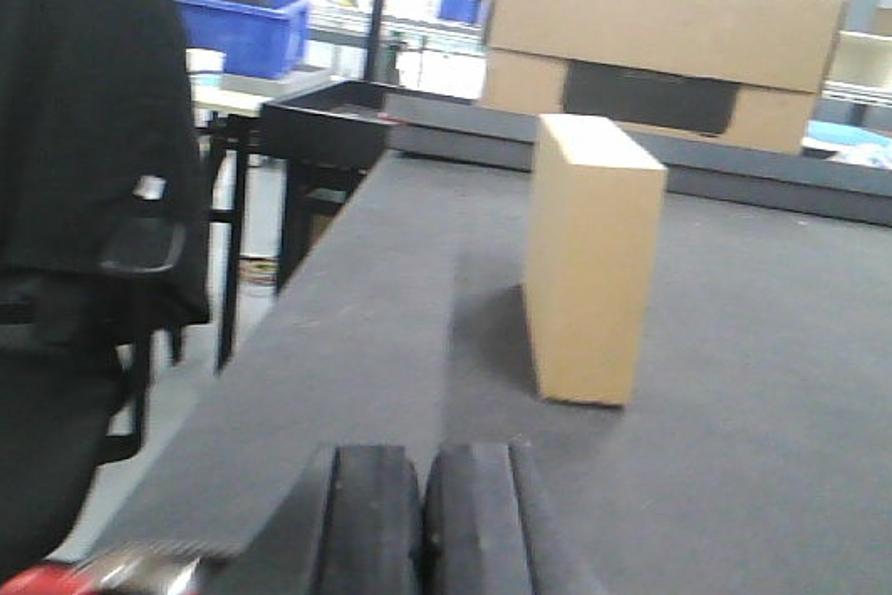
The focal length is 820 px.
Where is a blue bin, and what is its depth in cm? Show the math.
Location: (262, 39)
Edges: (241, 4), (241, 74)
Apparent span = 74 - 4 = 70 px
True span ≈ 15.1 cm
Depth = focal length · true span / apparent span = 820 · 15.1 / 70 = 176.9 cm
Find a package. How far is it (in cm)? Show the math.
Location: (656, 51)
Edges: (487, 28), (824, 75)
Apparent span = √((824 - 487)² + (75 - 28)²) = 340 px
True span ≈ 47.4 cm
Depth = focal length · true span / apparent span = 820 · 47.4 / 340 = 114.3 cm
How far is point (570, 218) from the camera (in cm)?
48.4
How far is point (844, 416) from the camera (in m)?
0.563
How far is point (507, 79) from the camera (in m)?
1.187
